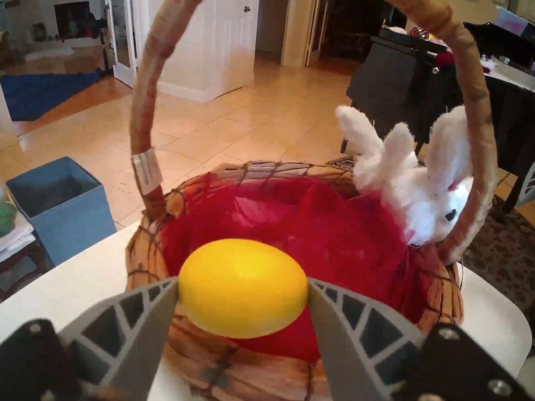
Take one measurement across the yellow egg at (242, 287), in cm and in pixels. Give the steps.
True size: about 3.9 cm
Endpoints: (239, 338), (246, 240)
Apparent size = sqrt((246 - 239)^2 + (338 - 240)^2) = 98 px
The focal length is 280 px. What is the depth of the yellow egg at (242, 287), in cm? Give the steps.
Depth = focal length * true size / apparent size = 280 * 3.9 / 98 = 11.1 cm
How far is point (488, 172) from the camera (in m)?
0.133
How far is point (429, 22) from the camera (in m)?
0.098
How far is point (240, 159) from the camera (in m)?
2.115
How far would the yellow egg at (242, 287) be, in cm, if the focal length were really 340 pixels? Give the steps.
Depth = focal length * true size / apparent size = 340 * 3.9 / 98 = 13.5 cm
